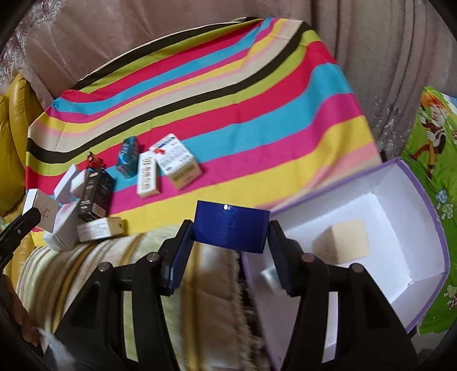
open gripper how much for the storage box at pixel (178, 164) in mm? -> I'd put it at 41 millimeters.
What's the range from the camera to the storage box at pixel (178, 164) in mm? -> The storage box at pixel (178, 164) sits about 203 millimeters away.
